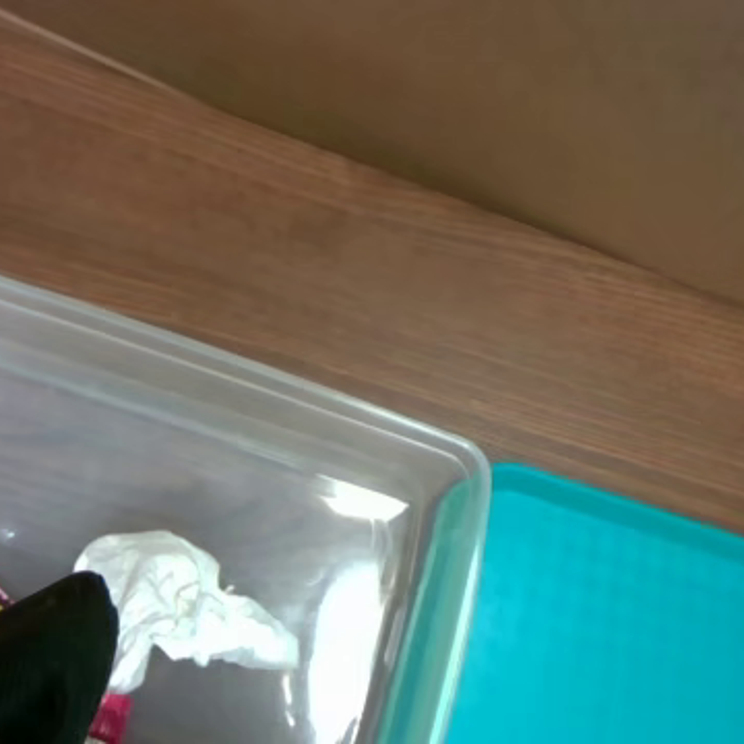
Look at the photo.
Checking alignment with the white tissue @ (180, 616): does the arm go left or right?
Left.

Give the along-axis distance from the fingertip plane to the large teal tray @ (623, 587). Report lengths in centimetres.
25 centimetres.

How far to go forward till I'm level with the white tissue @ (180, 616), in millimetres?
160 millimetres.

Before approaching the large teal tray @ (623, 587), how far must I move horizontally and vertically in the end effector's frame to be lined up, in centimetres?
Right 12 centimetres, down 24 centimetres.

